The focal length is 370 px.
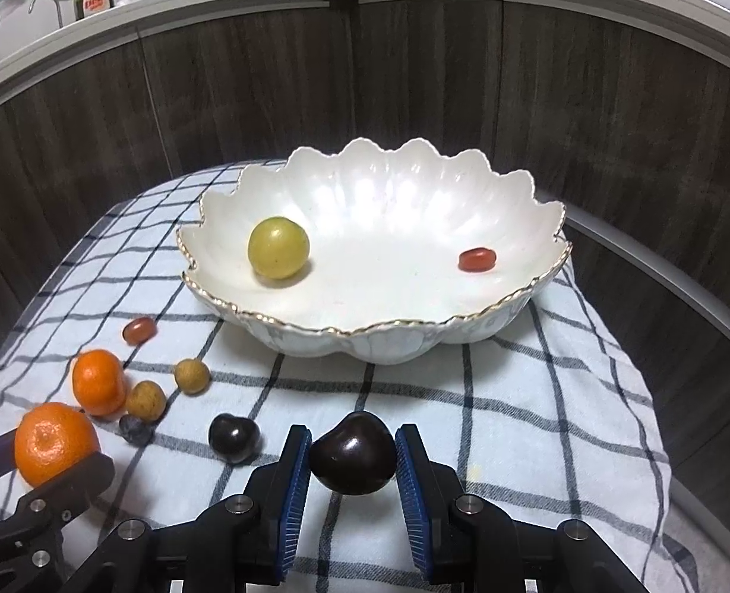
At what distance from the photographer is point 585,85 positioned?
14.99 inches

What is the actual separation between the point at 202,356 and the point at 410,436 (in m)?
0.184

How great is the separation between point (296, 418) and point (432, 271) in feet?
0.509

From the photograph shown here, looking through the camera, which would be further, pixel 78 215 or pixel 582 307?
pixel 78 215

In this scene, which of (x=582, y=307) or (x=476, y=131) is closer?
(x=582, y=307)

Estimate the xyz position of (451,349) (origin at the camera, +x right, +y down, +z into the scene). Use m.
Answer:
(0.056, 0.033, 0.230)

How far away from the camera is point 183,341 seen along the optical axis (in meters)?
0.248

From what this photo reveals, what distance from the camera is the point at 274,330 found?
16.2 cm

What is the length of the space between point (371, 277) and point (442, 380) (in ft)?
0.342

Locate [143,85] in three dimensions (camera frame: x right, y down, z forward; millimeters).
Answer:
(-378, -384, 477)

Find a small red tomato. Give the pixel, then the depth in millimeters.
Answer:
(477, 259), 273 millimeters

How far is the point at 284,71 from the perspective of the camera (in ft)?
2.093

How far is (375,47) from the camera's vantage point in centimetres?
64.2

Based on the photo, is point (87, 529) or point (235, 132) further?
point (235, 132)

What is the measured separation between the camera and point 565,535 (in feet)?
0.191

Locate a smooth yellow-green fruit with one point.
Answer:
(278, 246)

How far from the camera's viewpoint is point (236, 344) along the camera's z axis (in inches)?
9.61

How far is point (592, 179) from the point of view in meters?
0.449

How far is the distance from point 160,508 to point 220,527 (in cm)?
13.4
